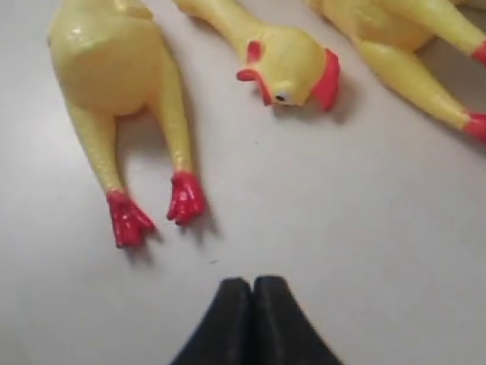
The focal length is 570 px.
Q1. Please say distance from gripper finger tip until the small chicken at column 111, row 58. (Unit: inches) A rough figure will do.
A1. about 11 in

